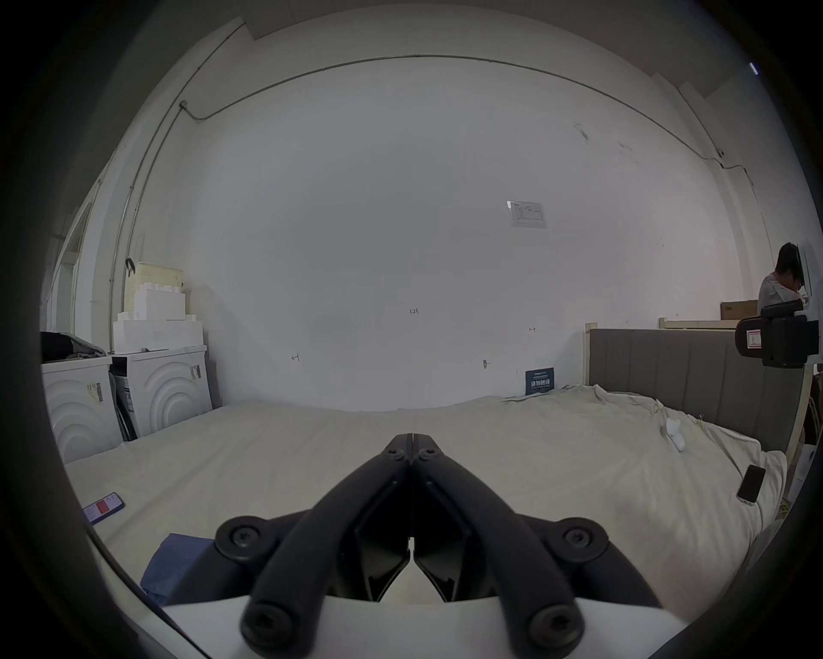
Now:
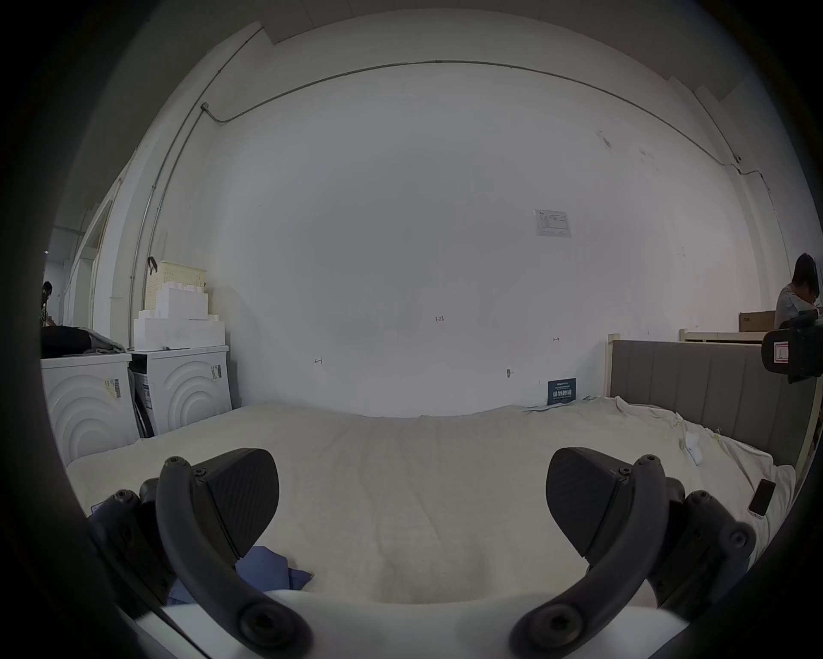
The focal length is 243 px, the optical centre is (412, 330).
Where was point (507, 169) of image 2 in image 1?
[482, 161]
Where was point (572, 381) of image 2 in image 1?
[550, 371]
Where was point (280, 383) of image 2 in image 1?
[258, 381]
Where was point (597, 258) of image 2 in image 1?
[573, 249]
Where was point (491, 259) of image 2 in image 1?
[464, 251]
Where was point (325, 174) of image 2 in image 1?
[300, 170]
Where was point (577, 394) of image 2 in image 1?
[555, 383]
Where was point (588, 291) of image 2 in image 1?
[564, 281]
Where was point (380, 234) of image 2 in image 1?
[354, 228]
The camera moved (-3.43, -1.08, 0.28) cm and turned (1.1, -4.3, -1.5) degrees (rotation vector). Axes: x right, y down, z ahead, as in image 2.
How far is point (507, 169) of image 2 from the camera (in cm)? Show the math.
Match in image 1: (482, 161)
Lens distortion: too large to triangulate
Estimated depth ≈ 115.2 cm
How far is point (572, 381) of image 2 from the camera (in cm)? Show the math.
Match in image 1: (550, 371)
Lens distortion: too large to triangulate
Estimated depth ≈ 111.1 cm
